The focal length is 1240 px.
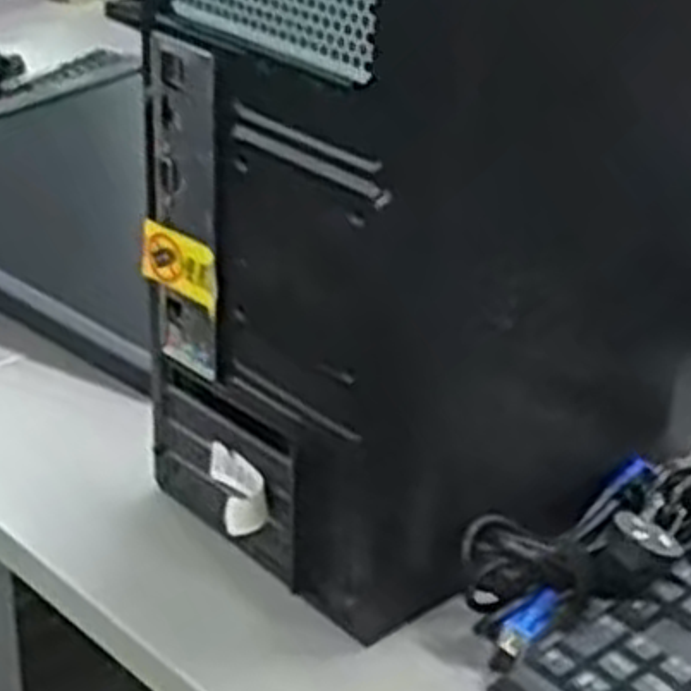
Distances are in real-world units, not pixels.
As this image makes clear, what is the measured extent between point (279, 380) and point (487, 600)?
14.7cm

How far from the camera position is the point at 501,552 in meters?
0.569

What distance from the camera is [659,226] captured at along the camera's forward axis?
59.3 cm

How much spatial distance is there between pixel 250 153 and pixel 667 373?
0.281 m

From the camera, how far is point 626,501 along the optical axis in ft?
2.079

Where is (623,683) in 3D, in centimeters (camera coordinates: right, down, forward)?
(11.9, 14.4, 52.4)

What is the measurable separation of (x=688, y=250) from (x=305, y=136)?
0.233 meters

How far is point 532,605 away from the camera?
564mm

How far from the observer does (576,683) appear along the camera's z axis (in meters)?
0.523

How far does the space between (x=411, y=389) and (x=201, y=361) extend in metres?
0.125

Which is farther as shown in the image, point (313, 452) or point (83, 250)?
point (83, 250)

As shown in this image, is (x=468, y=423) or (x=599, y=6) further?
(x=468, y=423)

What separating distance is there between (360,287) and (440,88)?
0.287ft

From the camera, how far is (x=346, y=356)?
529 mm

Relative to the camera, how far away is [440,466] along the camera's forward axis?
560 millimetres

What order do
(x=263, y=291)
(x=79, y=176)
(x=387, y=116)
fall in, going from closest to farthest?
(x=387, y=116), (x=263, y=291), (x=79, y=176)

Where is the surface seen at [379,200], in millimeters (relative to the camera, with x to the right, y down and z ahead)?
(13, -56, 483)

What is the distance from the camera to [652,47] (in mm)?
529

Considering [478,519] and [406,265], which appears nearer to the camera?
[406,265]

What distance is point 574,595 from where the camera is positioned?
0.597 metres

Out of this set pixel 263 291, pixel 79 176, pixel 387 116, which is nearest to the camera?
pixel 387 116

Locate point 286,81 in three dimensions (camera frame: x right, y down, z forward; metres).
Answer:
(-0.024, -0.106, 0.509)

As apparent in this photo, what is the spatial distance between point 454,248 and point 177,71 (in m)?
0.154
